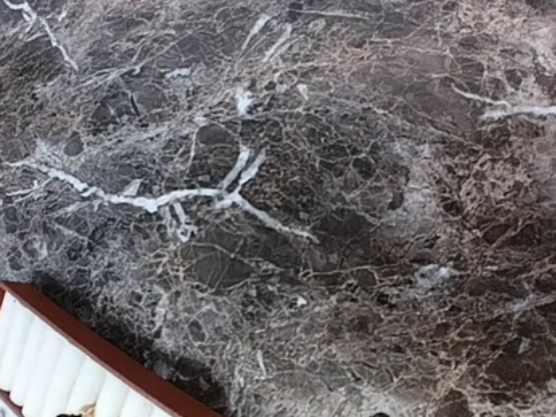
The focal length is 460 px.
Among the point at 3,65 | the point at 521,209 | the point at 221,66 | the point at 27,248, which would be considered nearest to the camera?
the point at 521,209

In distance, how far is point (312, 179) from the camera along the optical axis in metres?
0.201

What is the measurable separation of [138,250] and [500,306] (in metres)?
0.170

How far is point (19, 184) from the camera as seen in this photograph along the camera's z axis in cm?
27.2

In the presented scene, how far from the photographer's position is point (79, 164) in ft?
0.831

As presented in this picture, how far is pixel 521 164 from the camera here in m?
0.169

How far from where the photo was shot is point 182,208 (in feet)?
0.725

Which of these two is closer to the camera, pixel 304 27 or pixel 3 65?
pixel 304 27

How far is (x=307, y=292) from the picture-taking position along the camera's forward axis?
0.626ft

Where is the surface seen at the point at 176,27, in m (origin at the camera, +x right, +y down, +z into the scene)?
(-0.057, -0.106, 0.249)

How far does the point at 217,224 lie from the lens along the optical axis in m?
0.212

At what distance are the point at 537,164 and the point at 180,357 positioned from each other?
0.587 ft

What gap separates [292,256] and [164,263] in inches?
2.59

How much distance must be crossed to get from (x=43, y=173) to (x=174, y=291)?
12.8 cm

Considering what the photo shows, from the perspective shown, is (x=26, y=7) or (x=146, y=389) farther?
(x=26, y=7)

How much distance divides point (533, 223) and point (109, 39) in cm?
26.0

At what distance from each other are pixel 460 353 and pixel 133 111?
0.206m

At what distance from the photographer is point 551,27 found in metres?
0.173

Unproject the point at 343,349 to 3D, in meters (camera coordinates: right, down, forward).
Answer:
(0.028, 0.057, 0.181)

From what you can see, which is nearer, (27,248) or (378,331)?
(378,331)

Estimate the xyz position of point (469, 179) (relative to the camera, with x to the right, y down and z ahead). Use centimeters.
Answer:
(7.8, -1.2, 17.6)

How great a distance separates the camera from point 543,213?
163mm

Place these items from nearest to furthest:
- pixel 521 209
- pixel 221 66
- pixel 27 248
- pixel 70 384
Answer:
pixel 521 209 < pixel 70 384 < pixel 221 66 < pixel 27 248
